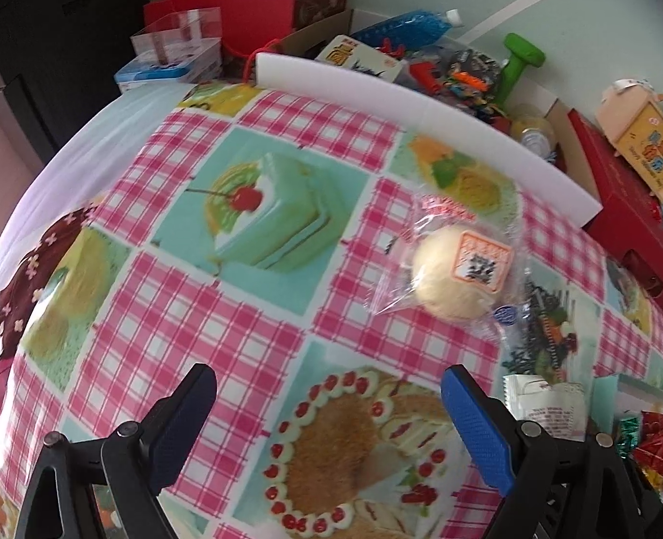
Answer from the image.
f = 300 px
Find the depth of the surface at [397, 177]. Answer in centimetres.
21.2 centimetres.

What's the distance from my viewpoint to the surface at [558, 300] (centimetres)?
19.4 centimetres.

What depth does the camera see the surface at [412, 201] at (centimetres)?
20.7 centimetres.

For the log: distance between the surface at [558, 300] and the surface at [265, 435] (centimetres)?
24.1 centimetres.

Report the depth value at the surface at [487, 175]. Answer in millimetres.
230 millimetres.

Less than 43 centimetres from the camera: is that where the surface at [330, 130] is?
Yes.

